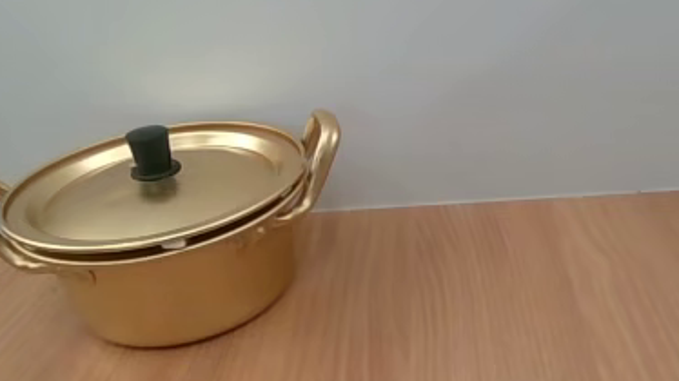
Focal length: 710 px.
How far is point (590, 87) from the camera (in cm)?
45.4
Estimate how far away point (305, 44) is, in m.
0.451
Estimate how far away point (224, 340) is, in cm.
38.8
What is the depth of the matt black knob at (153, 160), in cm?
38.6
